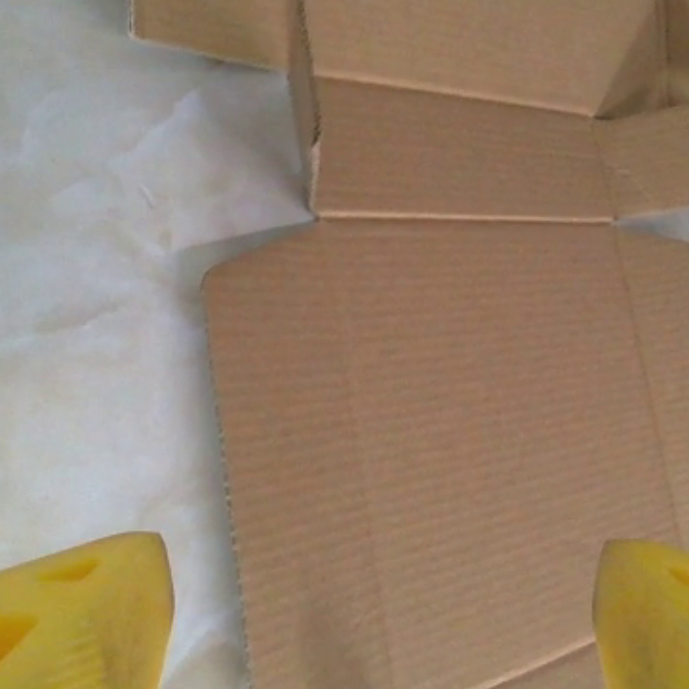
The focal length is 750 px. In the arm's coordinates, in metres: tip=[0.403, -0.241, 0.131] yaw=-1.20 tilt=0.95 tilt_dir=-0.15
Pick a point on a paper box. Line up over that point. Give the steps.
Paper box: at (476, 450)
Where the gripper would land: (120, 562)
Error right in the picture ~ 0.113 m
Error up in the picture ~ 0.035 m
Picture right, in the arm's axes = (cos(yaw), sin(yaw)) = (cos(-1.20), sin(-1.20)) = (0.362, -0.932)
Picture up, in the arm's axes = (-sin(yaw), cos(yaw)) = (0.932, 0.362)
Move = error right * picture right + error up * picture up = 0.113 * (0.362, -0.932) + 0.035 * (0.932, 0.362) = (0.074, -0.093) m
Goal = tip + move = (0.403, -0.241) + (0.074, -0.093) = (0.477, -0.334) m
Length of the move = sqrt(0.074**2 + (-0.093)**2) = 0.119 m
Lined up before the move (within 0.02 m)? 0.119 >= 0.02, so no
